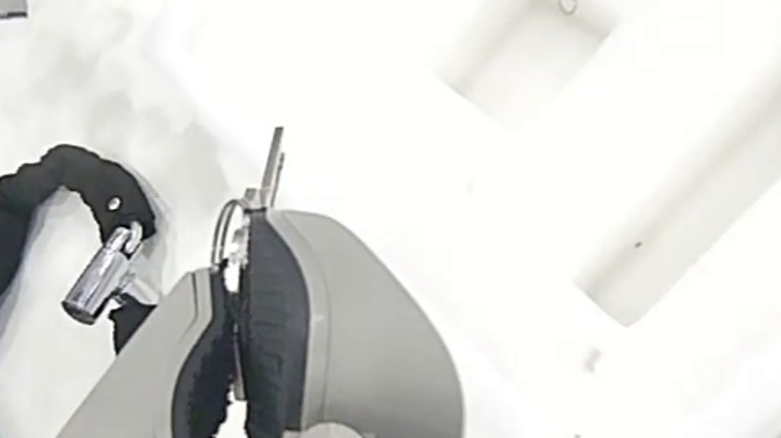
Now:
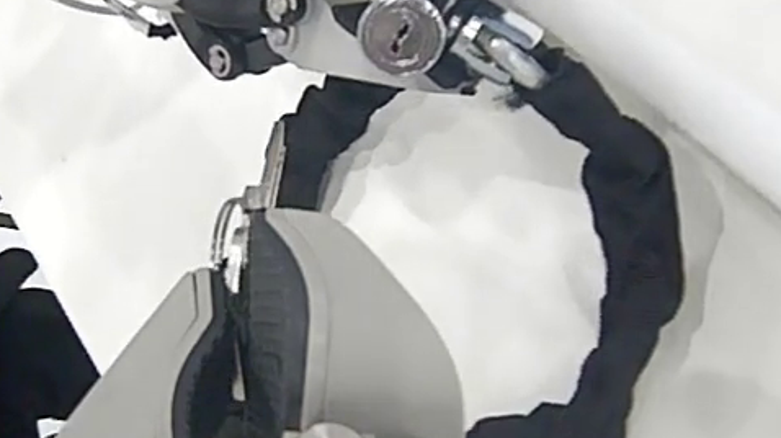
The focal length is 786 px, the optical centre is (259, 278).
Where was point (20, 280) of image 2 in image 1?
out of view
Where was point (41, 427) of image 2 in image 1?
out of view
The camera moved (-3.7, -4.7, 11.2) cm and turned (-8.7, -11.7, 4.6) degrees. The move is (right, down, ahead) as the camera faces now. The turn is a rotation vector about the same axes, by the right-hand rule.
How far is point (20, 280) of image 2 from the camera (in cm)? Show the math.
Same point in image 1: out of view, so can't triangulate
Estimated depth ≈ 77.2 cm
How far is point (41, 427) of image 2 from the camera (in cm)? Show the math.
Same point in image 1: out of view, so can't triangulate
Estimated depth ≈ 79.2 cm
